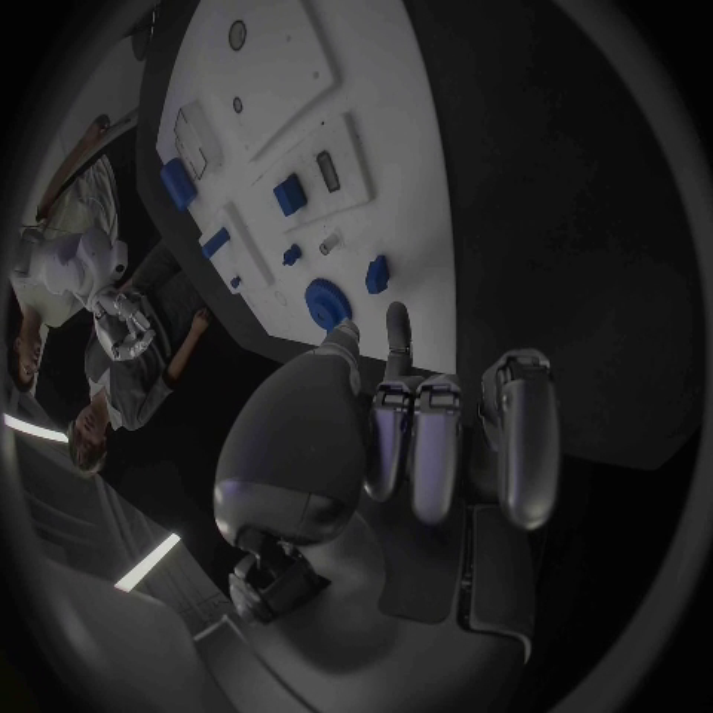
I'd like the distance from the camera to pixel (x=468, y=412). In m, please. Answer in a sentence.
Pixel (x=468, y=412) lies at roughly 0.234 metres from the camera.
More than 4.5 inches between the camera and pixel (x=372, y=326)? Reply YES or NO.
YES
